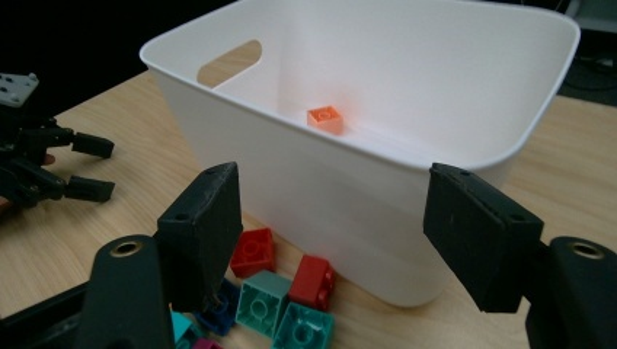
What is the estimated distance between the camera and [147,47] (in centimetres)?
23.6

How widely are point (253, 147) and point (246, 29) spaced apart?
0.571ft

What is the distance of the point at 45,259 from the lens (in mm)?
292

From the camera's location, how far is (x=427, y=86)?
0.285 m

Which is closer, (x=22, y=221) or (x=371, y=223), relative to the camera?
(x=371, y=223)

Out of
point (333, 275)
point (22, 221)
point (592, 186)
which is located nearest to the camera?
point (333, 275)

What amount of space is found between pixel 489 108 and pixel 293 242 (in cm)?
19.3

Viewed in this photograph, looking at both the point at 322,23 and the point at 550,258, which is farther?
the point at 322,23

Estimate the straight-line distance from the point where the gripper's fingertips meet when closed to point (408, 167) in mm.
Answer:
31

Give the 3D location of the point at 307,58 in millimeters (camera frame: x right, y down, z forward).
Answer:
(0, -127, 348)

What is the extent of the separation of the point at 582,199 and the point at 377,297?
0.672 ft

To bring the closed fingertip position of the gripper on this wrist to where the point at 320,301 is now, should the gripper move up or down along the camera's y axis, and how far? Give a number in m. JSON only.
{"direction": "down", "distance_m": 0.077}

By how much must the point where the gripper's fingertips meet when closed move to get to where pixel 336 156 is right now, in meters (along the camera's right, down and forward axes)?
(0.004, -0.014, 0.027)

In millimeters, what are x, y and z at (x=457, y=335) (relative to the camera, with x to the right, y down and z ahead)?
(99, 106, 207)

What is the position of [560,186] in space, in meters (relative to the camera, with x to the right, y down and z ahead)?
(0.228, 0.011, 0.282)

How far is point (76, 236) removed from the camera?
0.308 metres

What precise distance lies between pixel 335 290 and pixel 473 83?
0.198 meters

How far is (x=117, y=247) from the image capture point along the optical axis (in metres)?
0.065

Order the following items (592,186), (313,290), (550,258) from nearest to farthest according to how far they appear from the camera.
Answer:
(550,258) → (313,290) → (592,186)

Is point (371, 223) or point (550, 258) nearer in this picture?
point (550, 258)

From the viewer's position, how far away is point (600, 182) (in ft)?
0.926

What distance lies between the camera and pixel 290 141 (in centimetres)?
15.5

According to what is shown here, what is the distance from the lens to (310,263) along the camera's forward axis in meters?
0.222

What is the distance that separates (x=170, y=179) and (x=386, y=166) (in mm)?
290

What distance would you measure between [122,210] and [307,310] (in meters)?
0.231

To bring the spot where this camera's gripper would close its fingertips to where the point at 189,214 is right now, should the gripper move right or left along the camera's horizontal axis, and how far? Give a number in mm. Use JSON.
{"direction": "left", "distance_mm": 35}

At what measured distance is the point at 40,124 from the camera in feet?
1.129
